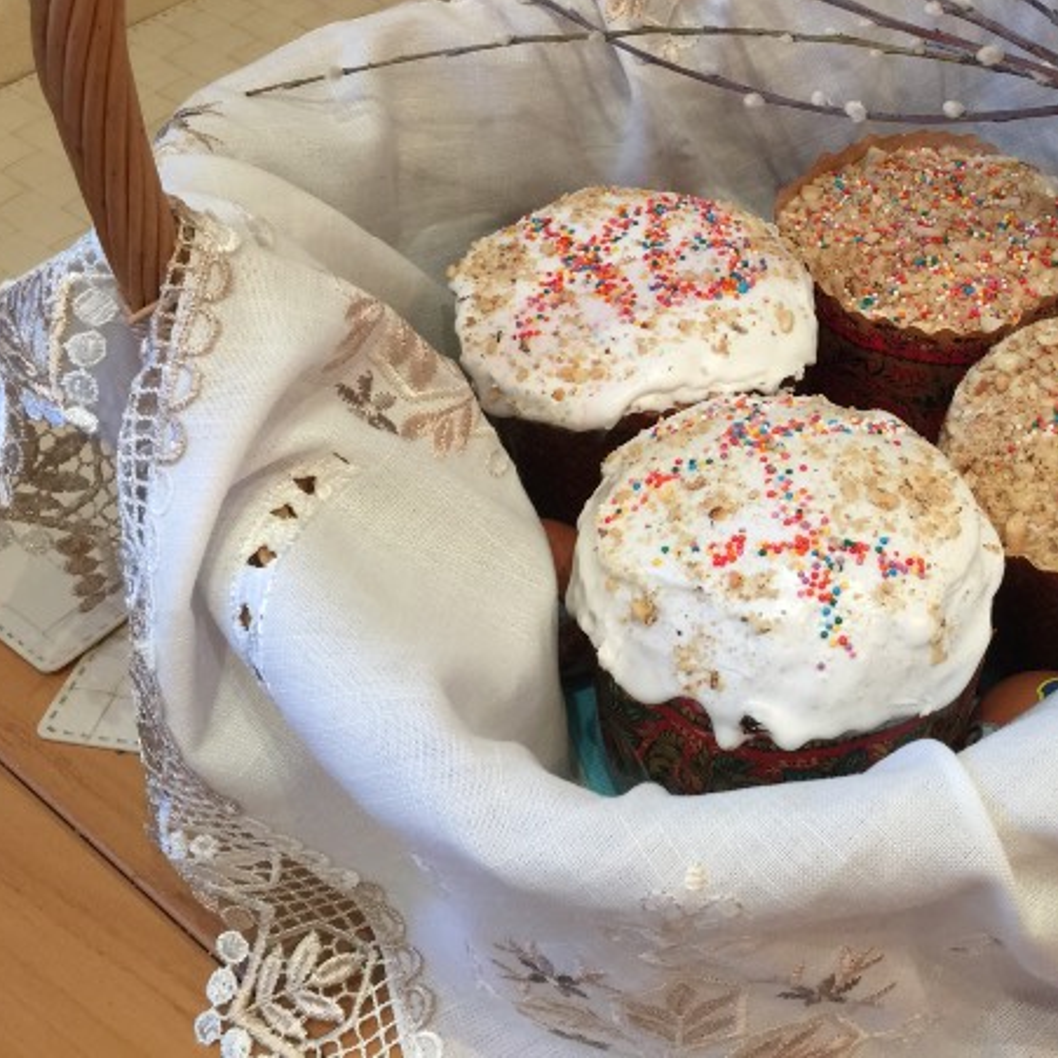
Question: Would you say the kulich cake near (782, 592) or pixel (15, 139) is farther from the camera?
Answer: pixel (15, 139)

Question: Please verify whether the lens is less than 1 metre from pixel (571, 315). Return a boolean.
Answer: true

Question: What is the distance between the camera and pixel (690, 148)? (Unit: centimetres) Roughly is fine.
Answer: 83 centimetres

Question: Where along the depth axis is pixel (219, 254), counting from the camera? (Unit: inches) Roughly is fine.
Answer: 25 inches

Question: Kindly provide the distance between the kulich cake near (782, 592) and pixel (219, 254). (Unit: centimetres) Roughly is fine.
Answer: 18 centimetres

